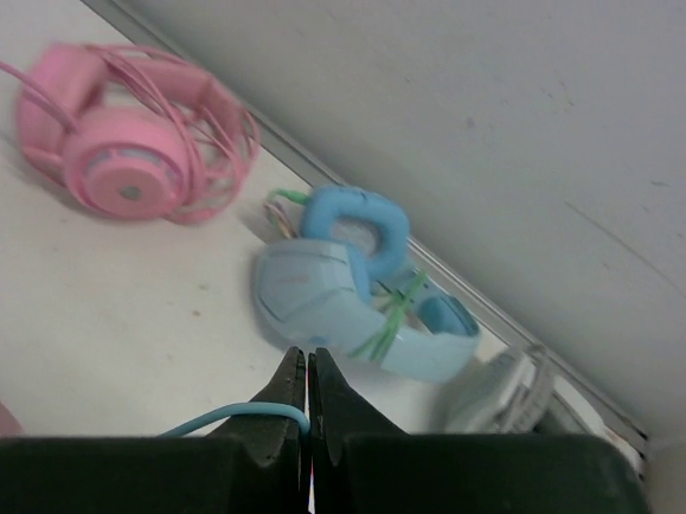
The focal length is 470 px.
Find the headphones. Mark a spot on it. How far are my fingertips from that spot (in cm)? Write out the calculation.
Where the fingertips would meet: at (306, 358), depth ≈ 14.9 cm
Headphones: at (132, 162), depth ≈ 35.3 cm
Ahead = object depth - fingertip depth = 35.3 - 14.9 = 20.4 cm
Right of the fingertips ≈ -13.5 cm
Down from the fingertips ≈ -11.6 cm
Distance = √(ahead² + right² + down²) = √(20.4² + (-13.5)² + (-11.6)²) = 27.1 cm
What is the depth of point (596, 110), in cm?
40.9
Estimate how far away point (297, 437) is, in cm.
8.0
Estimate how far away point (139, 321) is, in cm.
39.5
